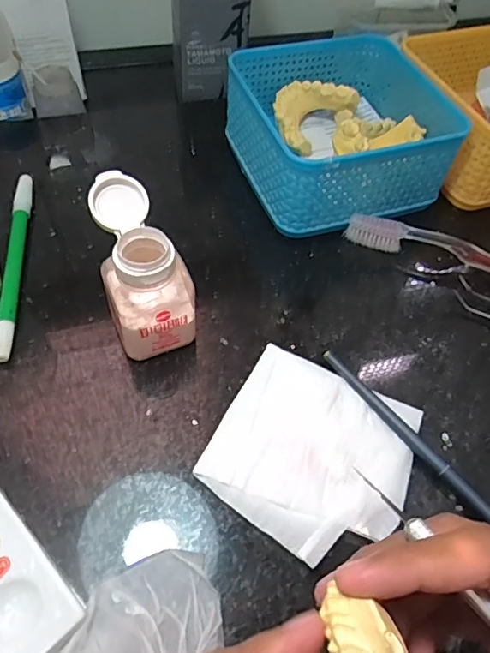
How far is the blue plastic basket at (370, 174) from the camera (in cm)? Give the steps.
Edge pixels: (225, 131), (470, 131)
Physical size ≈ 17.5 cm
Size in pixels = 470 - 225 = 245 px
Focal length ≈ 510 px
Distance = focal length × physical size / size in pixels = 510 × 17.5 / 245 = 36.4 cm
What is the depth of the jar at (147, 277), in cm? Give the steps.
Edge pixels: (109, 171), (169, 352)
Physical size ≈ 10.2 cm
Size in pixels = √((169 - 109)² + (352 - 171)²) = 191 px
Distance = focal length × physical size / size in pixels = 510 × 10.2 / 191 = 27.2 cm
